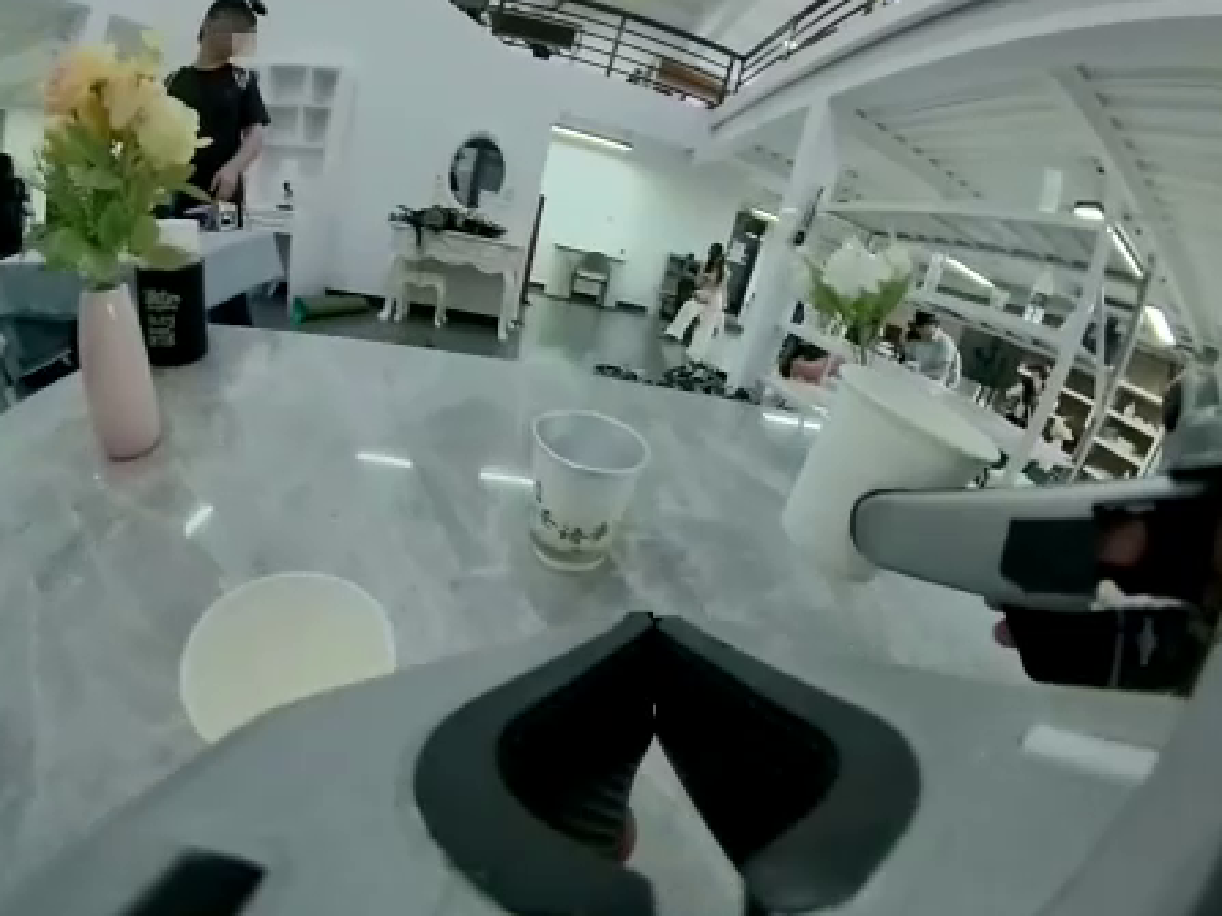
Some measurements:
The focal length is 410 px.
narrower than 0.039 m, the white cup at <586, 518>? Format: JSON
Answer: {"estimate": false}
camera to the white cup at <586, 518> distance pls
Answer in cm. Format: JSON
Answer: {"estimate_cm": 23.6}
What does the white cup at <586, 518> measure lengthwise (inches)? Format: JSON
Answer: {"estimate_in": 4.0}
